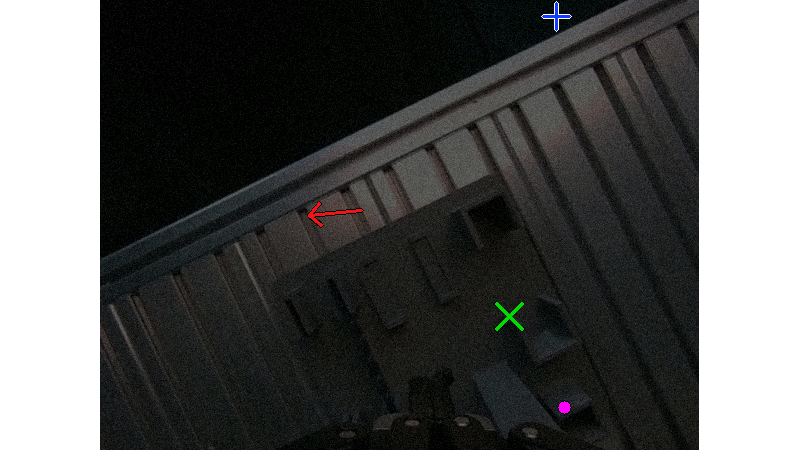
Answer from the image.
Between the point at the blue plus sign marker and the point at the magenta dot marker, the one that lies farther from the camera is the point at the blue plus sign marker.
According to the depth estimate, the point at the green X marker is 30.4 centimeters from the camera.
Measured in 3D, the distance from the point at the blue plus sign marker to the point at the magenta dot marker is 118.7 centimeters.
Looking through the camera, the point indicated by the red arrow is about 33.1 centimeters away.
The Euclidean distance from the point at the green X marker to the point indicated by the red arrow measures 18.3 centimeters.
